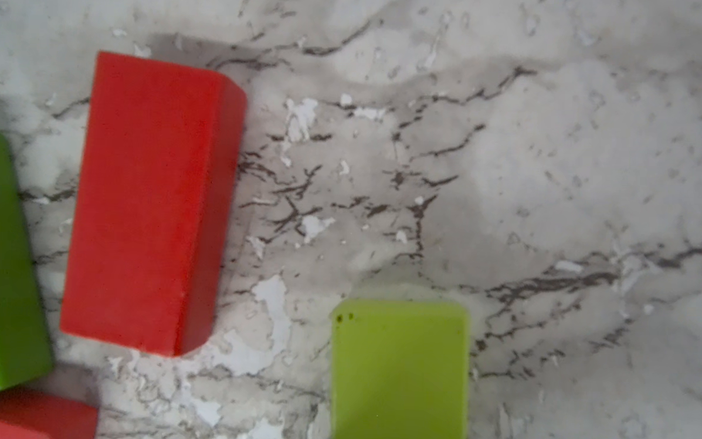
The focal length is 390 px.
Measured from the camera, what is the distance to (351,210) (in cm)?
10.1

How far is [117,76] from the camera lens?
9.6 cm

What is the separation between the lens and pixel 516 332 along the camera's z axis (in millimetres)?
93

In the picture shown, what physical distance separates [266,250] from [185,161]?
0.027 metres

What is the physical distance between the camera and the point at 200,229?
0.093 metres

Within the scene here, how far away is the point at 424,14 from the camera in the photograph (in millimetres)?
100

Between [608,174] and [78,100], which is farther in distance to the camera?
[78,100]

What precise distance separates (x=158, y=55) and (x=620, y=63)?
0.116m

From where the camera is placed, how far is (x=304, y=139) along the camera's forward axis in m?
0.104

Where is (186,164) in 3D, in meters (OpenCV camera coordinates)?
(-0.036, -0.011, 0.093)

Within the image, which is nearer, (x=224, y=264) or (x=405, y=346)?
(x=405, y=346)

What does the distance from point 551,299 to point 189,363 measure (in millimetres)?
95

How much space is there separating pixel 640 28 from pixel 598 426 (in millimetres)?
91

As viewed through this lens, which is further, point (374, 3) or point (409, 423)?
point (374, 3)

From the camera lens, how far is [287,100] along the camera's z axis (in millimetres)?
105

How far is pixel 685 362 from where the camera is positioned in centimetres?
8.6

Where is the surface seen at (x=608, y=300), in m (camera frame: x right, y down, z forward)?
(0.063, 0.018, 0.090)

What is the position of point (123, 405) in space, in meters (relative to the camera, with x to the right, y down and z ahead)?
(-0.060, 0.047, 0.109)

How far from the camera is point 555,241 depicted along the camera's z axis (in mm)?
92

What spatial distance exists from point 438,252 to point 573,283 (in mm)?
34

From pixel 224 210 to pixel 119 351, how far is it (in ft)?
0.155
